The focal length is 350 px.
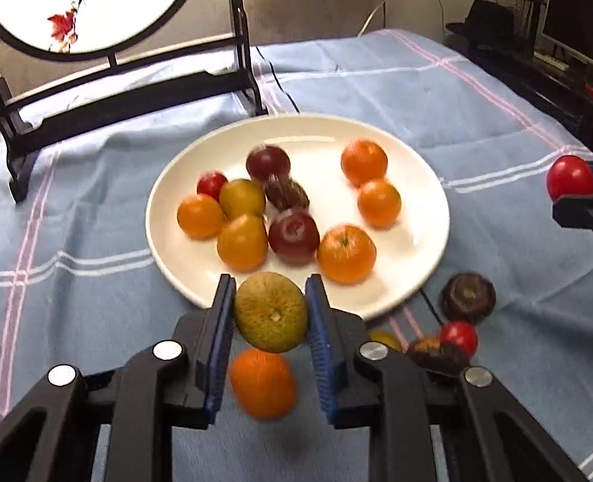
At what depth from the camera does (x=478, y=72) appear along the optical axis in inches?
20.25

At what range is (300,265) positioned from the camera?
27.0 centimetres

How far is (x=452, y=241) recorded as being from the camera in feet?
0.938

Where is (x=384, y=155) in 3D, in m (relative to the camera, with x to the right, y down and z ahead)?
(0.084, -0.078, 0.312)

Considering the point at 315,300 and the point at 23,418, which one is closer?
the point at 23,418

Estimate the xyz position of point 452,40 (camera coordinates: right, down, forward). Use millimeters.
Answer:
(656, -786, 1138)

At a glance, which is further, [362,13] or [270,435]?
[362,13]

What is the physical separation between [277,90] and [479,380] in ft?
1.651

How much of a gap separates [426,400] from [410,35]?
2.615ft

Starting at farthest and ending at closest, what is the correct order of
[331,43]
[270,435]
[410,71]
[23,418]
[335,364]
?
[331,43], [410,71], [270,435], [335,364], [23,418]

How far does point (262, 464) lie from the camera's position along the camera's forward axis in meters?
0.176

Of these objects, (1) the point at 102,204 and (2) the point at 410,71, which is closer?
(1) the point at 102,204

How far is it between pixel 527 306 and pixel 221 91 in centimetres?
42.9

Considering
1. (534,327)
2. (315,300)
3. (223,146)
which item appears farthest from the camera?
(223,146)

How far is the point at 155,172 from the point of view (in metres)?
0.366

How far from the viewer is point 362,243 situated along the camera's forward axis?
243 mm

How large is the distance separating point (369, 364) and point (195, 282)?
187 millimetres

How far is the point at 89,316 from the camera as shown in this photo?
236mm

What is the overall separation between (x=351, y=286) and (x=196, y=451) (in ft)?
0.518

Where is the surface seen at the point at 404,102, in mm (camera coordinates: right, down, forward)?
(161, -197, 461)

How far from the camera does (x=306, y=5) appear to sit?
971 millimetres

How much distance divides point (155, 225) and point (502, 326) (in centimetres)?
28.8

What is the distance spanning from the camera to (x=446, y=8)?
107.1 centimetres
